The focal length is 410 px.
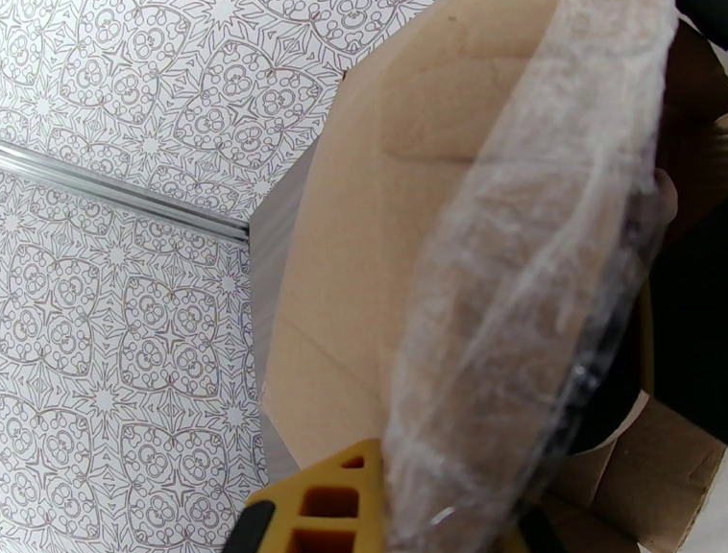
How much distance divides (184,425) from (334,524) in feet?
1.77

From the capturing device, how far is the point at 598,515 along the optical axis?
0.496 ft

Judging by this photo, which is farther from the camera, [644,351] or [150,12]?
[150,12]

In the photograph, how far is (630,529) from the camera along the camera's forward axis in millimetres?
129

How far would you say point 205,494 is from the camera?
1.526 feet

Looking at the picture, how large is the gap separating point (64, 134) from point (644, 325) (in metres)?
0.69

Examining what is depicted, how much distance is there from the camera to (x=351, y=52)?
45.8 centimetres

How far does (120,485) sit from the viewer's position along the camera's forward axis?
0.39 metres

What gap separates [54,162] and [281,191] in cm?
40.4

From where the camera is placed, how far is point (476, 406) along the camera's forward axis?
2.27 inches

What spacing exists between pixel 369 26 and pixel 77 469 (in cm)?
67.7

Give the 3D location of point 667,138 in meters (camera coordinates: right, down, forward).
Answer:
(0.151, -0.067, 0.147)

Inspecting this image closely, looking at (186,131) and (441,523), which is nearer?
(441,523)

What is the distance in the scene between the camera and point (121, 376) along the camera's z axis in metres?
0.47

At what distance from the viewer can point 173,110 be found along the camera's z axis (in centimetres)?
48.1

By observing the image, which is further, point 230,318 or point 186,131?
point 230,318

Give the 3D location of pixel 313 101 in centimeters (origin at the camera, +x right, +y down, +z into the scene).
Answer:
(-7.1, -23.9, 51.7)
